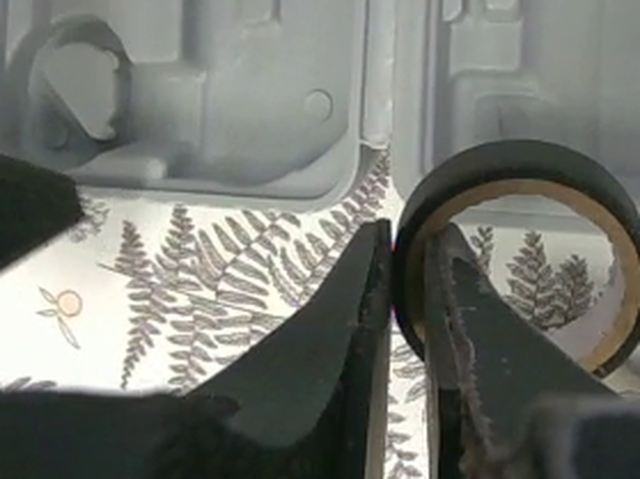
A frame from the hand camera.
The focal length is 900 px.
### How far is the spot at (521, 124) from me, looking through this camera?
Options: 5.5 inches | 8.7 inches
8.7 inches

### Would you say the spot at (436, 111) lies more than 4.5 inches from where the camera is?
Options: Yes | No
Yes

### Has the spot at (10, 198) got more than 5 inches of space between it and the camera?
Options: Yes | No
Yes

